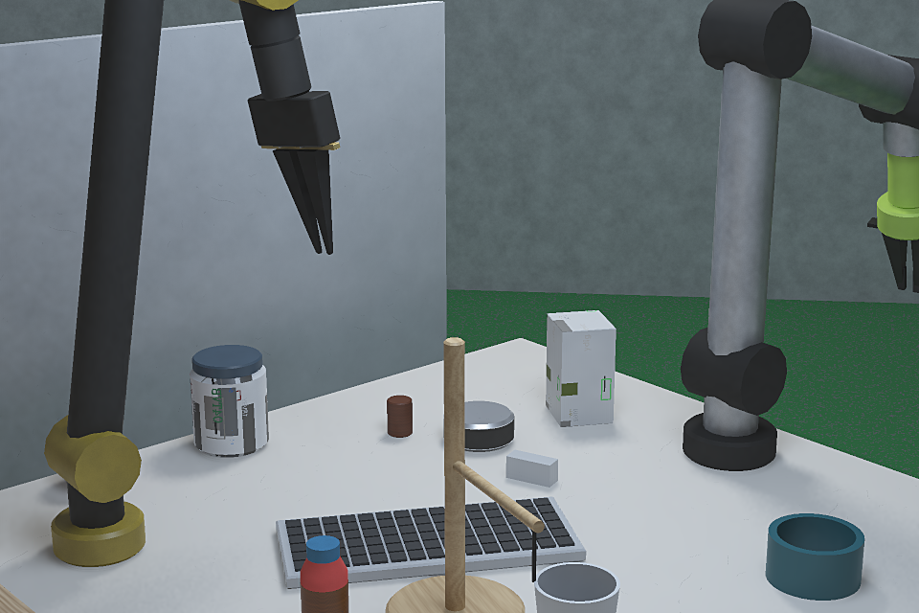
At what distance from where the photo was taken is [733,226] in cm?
168.8

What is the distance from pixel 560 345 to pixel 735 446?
0.250m

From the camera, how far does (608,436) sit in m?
1.852

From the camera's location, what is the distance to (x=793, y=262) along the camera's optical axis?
4748 millimetres

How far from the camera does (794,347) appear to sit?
435.6 centimetres

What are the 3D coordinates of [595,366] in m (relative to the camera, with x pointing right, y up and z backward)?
(0.166, -0.073, -1.863)

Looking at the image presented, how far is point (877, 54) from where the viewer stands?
5.760 ft

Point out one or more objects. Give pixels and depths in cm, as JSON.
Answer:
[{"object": "block", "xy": [532, 468], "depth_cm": 171.5}, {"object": "can", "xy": [487, 426], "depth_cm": 179.6}]

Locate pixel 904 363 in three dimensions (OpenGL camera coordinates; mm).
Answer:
(1230, -158, -4223)

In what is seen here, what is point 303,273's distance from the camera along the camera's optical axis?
2145 mm

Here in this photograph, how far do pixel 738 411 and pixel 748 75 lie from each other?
385 mm

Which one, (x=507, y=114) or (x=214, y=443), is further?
(x=507, y=114)

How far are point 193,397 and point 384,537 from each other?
0.355 metres

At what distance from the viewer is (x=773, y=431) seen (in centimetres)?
177.3

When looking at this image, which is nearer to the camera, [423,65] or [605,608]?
[605,608]

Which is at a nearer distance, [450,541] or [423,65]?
[450,541]

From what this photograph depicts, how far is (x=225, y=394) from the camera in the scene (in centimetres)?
176.3

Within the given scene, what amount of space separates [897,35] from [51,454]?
355.3 cm
